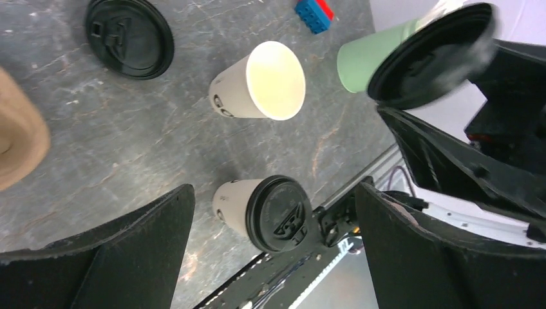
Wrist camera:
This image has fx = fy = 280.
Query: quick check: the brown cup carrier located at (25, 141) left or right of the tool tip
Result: Left
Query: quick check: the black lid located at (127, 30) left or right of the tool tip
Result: Left
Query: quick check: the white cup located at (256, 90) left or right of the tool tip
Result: Left
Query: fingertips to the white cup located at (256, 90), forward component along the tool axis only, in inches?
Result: 6.4 inches
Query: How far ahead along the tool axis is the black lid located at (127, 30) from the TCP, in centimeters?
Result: 22.0 centimeters
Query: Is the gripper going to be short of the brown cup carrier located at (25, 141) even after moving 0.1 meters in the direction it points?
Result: No
